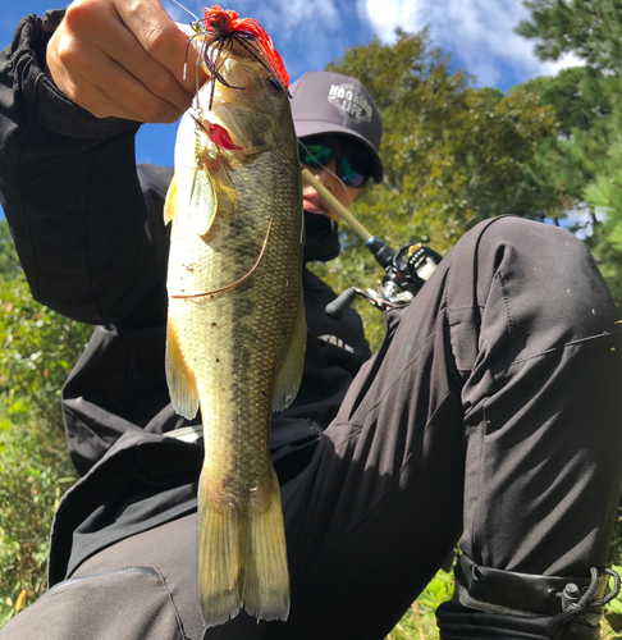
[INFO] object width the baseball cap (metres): 0.18
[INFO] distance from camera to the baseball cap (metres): 1.39
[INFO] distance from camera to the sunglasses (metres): 1.41
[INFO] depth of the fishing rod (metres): 1.32
